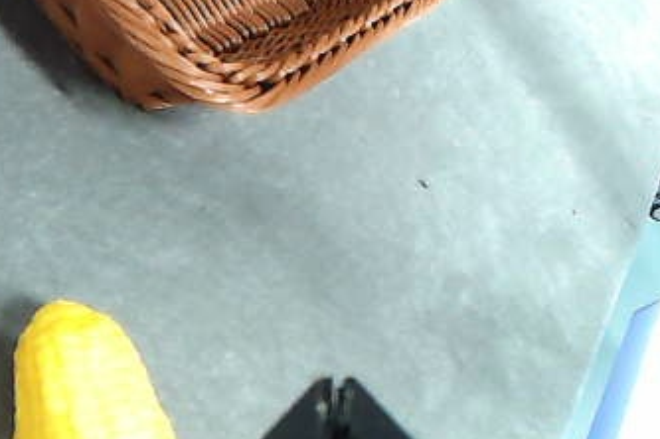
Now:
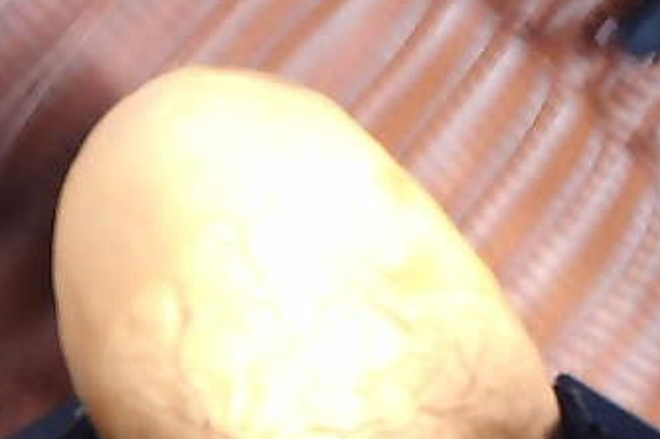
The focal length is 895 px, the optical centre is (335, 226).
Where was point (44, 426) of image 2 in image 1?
on the gripper
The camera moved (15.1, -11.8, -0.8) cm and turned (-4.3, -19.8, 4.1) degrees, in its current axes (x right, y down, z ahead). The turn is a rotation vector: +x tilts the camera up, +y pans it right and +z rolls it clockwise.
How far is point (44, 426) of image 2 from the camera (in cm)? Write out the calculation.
In image 1: it moves with the camera, so can't triangulate
Depth ~ 11.4 cm
